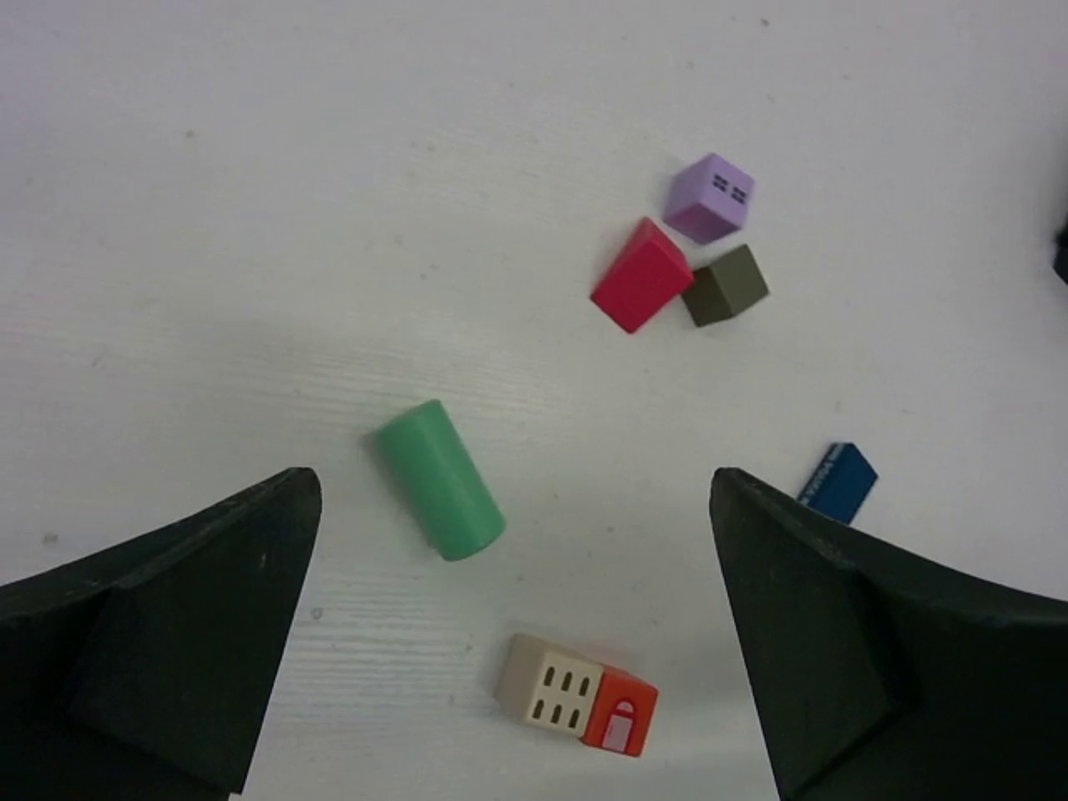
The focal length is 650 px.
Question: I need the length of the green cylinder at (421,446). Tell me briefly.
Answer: 2.3 inches end to end.

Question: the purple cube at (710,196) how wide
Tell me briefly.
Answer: Maybe 1.7 inches.

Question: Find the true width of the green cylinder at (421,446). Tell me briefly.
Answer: About 1.1 inches.

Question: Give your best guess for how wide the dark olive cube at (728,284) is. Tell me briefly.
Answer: 1.1 inches

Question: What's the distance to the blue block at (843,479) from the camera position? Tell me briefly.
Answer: 14.2 inches from the camera.

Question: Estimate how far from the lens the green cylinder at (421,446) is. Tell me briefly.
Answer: Estimated at 9.5 inches.

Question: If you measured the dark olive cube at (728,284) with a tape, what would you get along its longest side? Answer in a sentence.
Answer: It measures roughly 1.5 inches.

